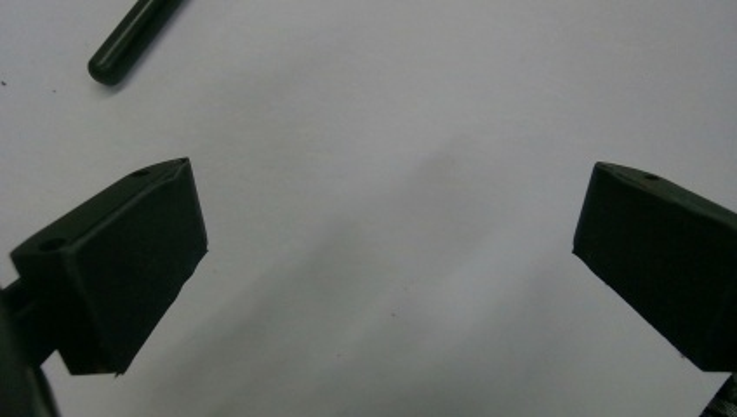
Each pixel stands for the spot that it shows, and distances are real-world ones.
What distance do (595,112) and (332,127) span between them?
0.120 meters

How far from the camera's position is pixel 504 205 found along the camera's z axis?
15.4cm

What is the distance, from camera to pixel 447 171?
0.516 ft

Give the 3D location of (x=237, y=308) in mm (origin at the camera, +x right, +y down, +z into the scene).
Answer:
(-47, 36, 135)

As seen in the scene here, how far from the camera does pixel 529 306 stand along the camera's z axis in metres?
0.142

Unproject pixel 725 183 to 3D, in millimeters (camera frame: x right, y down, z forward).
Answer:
(158, -11, 166)

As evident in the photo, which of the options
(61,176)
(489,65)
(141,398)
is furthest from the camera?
(489,65)

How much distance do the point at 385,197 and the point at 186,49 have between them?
0.364 ft

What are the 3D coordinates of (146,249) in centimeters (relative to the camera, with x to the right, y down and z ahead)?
(-4.1, 0.7, 6.9)

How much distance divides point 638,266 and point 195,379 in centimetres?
13.2

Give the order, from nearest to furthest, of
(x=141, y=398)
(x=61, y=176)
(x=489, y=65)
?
1. (x=141, y=398)
2. (x=61, y=176)
3. (x=489, y=65)

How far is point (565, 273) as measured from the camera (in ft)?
0.484

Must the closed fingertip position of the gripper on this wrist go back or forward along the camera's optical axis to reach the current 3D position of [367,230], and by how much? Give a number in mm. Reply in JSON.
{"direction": "forward", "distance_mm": 39}

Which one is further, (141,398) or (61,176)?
(61,176)

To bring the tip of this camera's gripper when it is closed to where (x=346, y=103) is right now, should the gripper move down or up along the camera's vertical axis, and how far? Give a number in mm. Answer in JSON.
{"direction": "up", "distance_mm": 41}

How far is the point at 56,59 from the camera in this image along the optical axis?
16.1 centimetres

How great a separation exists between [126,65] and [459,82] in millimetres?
144

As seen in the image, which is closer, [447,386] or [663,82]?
[447,386]

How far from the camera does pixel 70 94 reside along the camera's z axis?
156 mm

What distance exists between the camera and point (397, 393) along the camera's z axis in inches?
5.10

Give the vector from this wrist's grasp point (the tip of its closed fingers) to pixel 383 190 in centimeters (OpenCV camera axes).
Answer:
(0.1, -0.3, 4.5)

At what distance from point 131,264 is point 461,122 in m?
0.138

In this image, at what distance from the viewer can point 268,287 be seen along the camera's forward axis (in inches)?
5.42

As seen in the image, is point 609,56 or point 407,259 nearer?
point 407,259

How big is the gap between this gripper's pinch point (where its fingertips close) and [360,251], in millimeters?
43

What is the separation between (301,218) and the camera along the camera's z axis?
147mm

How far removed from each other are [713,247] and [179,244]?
0.097m
